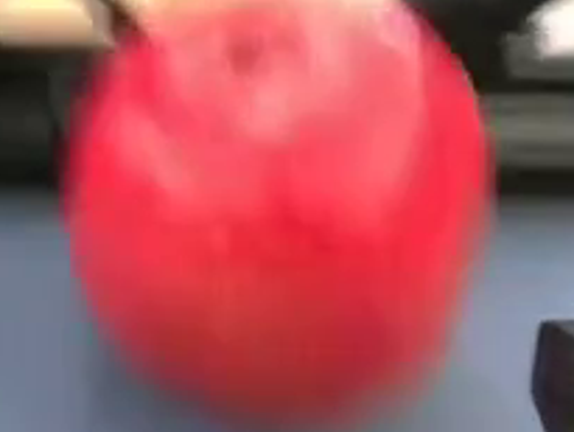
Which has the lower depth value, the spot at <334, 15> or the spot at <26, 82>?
spot at <334, 15>
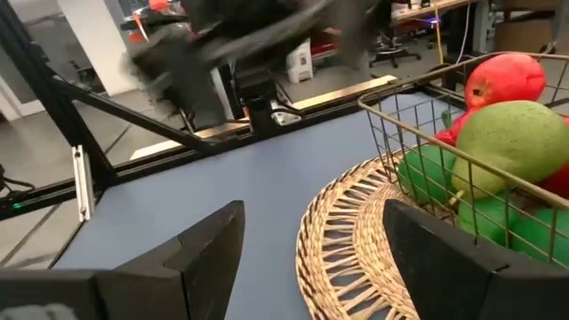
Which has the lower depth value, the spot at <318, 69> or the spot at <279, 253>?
spot at <279, 253>
